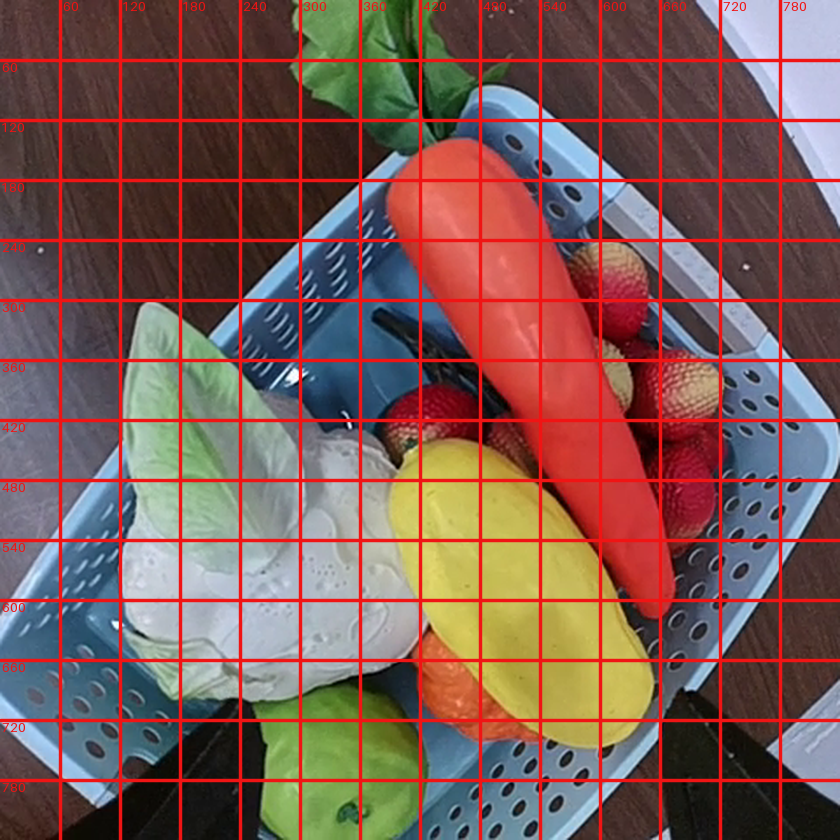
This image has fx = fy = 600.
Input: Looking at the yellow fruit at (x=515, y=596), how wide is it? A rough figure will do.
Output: approximately 5 cm
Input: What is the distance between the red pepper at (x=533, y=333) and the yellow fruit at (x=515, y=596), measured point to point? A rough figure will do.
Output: approximately 8 cm
